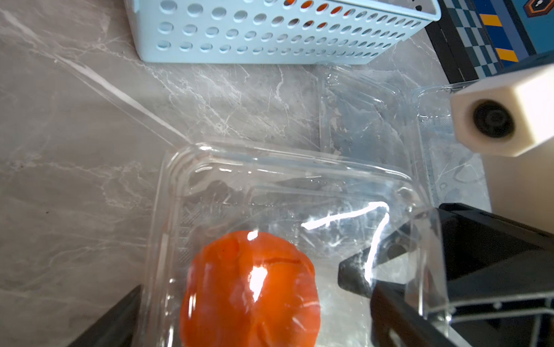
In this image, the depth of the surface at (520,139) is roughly 111 mm.
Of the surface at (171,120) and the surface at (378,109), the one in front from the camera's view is the surface at (171,120).
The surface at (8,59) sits 118 mm from the camera.
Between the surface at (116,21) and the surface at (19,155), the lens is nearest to the surface at (19,155).
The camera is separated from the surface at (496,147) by 120 mm.
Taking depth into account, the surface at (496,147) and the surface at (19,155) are 250 mm apart.
